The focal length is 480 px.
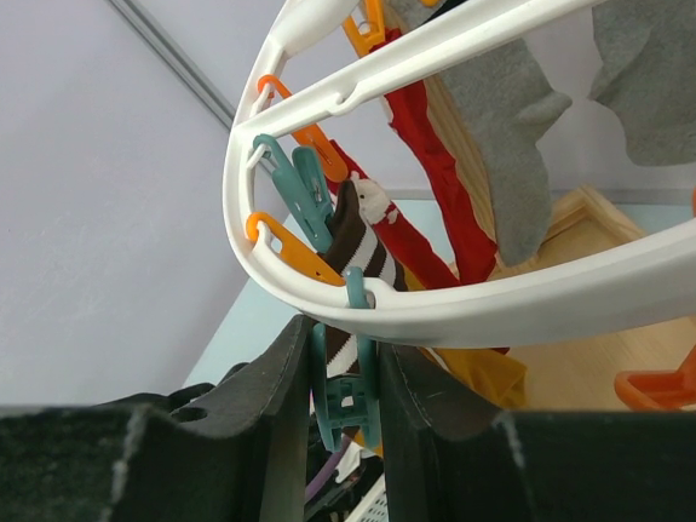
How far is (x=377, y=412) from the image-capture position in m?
0.13

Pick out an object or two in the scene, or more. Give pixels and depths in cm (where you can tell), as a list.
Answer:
- teal clip (345, 403): 13.5 cm
- brown-and-white striped sock (367, 250)

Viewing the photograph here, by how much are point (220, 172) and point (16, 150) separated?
33.7cm

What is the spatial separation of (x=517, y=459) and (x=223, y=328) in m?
0.93

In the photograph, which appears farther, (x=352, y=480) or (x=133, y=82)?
(x=133, y=82)

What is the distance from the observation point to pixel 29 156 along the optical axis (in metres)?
0.71

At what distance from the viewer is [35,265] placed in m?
0.72

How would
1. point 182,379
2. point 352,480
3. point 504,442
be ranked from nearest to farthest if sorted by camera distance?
point 504,442, point 352,480, point 182,379

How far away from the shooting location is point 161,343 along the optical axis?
2.883 feet

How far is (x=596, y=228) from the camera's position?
58.3 centimetres

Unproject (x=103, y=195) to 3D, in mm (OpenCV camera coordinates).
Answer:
(-405, -108, 784)

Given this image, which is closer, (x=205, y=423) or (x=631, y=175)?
(x=205, y=423)

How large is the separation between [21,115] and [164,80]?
0.768 feet

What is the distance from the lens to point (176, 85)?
0.85 metres

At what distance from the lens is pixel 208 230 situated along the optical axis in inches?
36.48

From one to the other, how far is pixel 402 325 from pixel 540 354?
47.5cm

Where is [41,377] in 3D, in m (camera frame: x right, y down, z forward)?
(-0.486, 0.184, 0.742)

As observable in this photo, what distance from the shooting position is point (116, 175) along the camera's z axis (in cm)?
79.6
